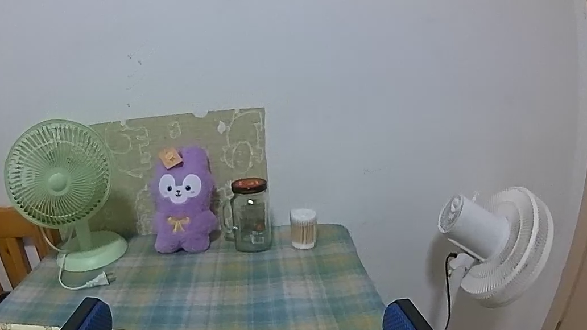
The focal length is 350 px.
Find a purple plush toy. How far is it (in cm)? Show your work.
Pixel: (184, 217)
Opposite edges: (182, 149), (187, 250)
Size in pixels = √((187 − 182)² + (250 − 149)²) = 101 px
Actual size ≈ 21.9 cm
Distance from the camera = focal length × actual size / size in pixels = 350 × 21.9 / 101 = 75.9 cm
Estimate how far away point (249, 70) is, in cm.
71.3
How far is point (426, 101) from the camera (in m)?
0.726
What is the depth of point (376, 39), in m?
0.682
